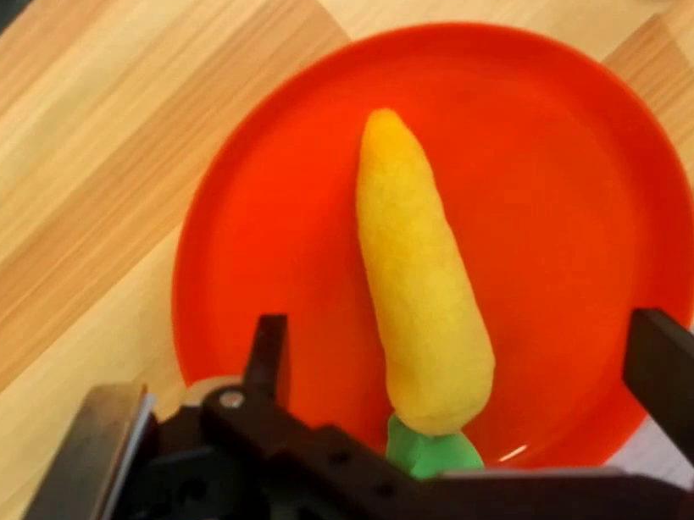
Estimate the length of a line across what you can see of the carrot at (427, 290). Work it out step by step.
Physical span ≈ 3.3 cm
Endpoints: (371, 298), (470, 285)
Apparent span = √((470 − 371)² + (298 − 285)²) = 100 px
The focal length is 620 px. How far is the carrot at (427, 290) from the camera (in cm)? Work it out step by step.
Distance = focal length × physical span / apparent span = 620 × 3.3 / 100 = 20.5 cm
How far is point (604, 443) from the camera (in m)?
0.24
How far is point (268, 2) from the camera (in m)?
0.20
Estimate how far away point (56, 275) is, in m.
0.22
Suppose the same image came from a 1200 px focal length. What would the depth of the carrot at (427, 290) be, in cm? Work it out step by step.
Distance = focal length × physical span / apparent span = 1200 × 3.3 / 100 = 39.6 cm
